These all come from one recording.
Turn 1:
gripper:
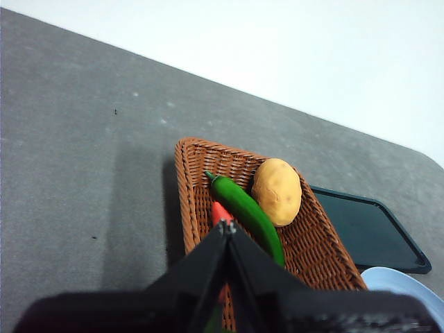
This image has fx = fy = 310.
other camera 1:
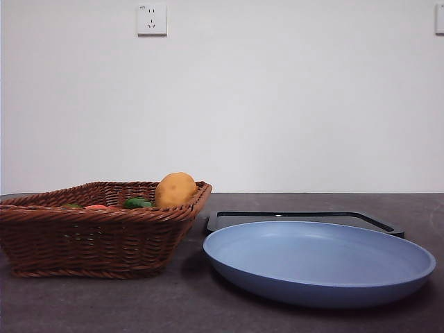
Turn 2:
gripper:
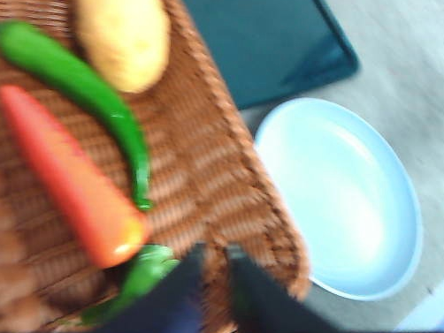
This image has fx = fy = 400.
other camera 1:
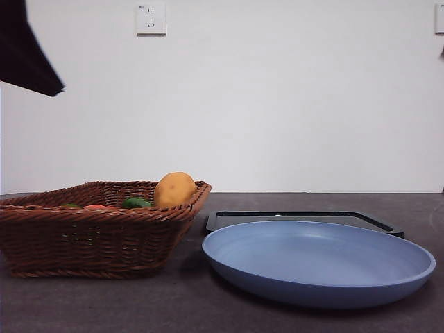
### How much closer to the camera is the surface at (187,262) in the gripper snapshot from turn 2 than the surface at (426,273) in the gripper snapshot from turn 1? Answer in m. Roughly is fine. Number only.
0.40

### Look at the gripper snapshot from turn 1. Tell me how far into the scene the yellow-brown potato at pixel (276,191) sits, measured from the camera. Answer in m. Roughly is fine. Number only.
0.39

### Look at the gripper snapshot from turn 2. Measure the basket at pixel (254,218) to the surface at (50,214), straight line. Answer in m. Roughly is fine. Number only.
0.14

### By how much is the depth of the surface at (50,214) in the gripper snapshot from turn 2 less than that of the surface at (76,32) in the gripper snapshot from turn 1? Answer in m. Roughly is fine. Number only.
0.38

